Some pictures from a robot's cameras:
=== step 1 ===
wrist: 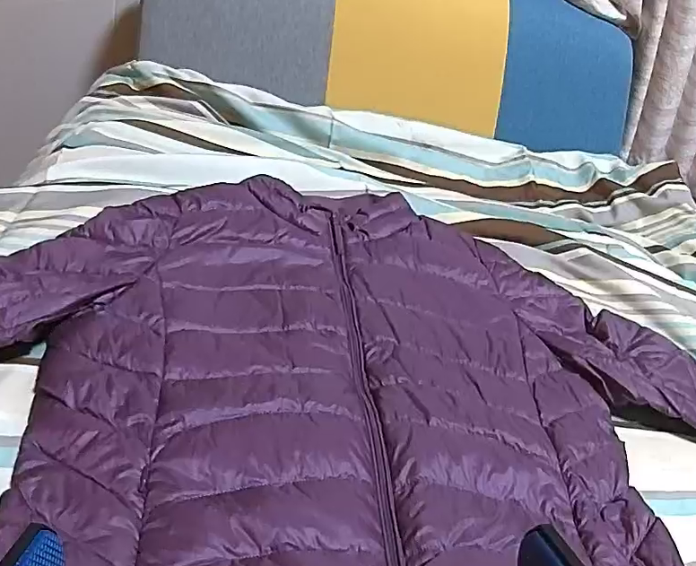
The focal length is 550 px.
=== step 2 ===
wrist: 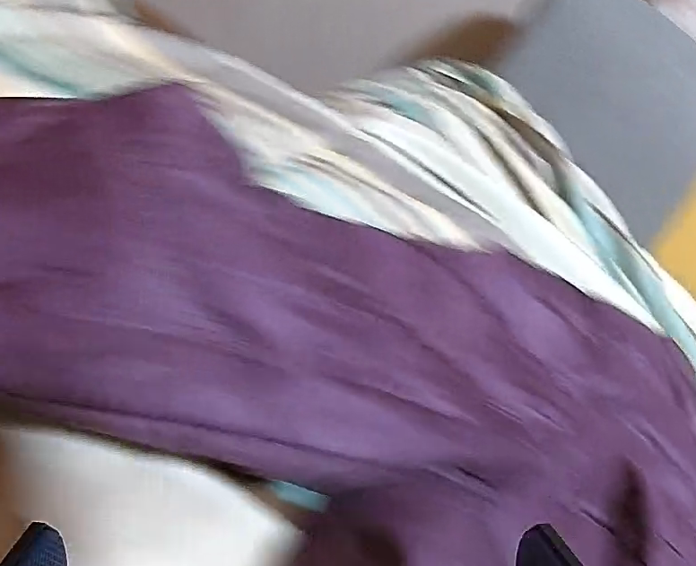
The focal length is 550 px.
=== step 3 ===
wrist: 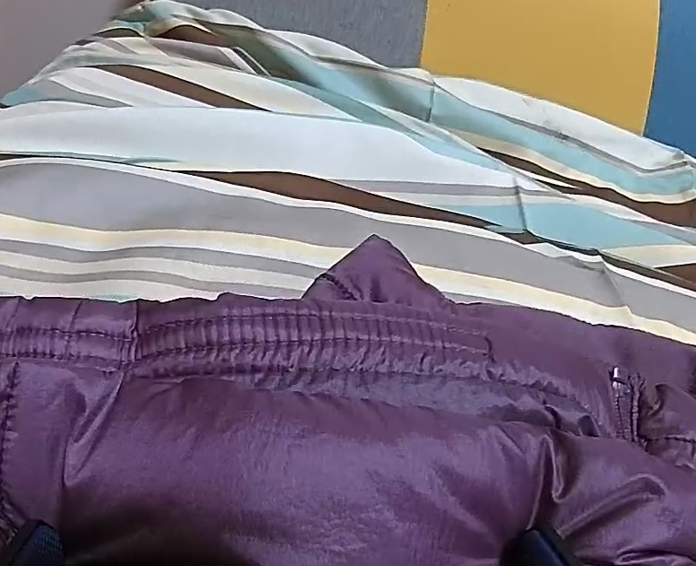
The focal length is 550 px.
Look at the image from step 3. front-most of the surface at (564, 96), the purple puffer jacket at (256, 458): purple puffer jacket at (256, 458)
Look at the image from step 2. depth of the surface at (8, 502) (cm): 10.6
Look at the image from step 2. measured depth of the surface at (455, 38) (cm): 110.3
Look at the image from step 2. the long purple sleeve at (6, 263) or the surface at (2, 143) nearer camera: long purple sleeve at (6, 263)
